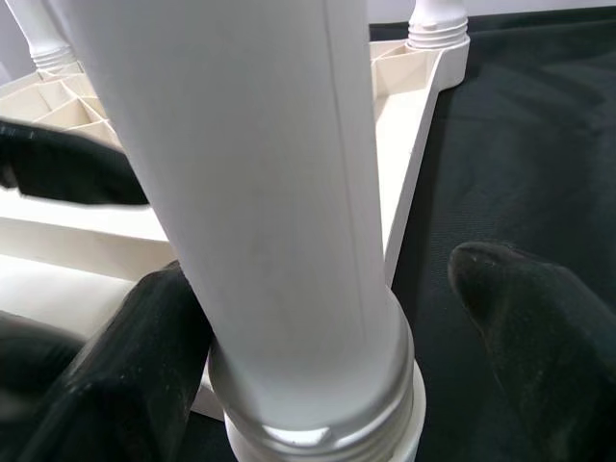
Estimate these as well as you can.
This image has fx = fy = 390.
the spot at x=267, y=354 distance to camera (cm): 6.8
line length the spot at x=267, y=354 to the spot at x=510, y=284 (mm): 48
